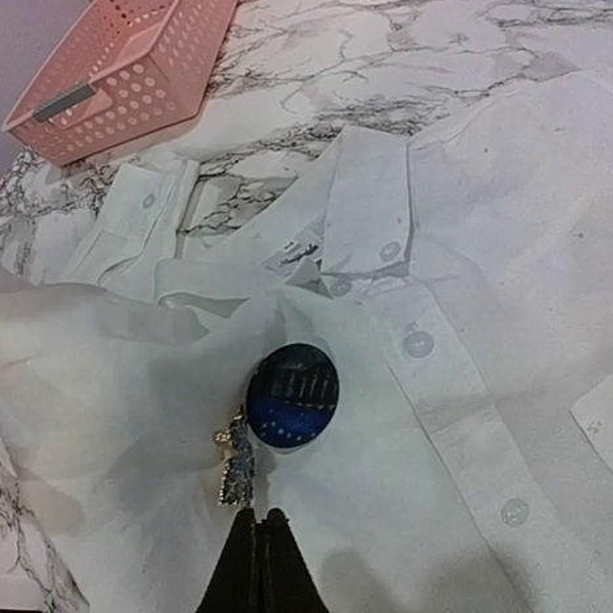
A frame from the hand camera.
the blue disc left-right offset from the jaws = right by 1.7 centimeters
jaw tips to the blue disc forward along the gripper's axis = 9.6 centimeters
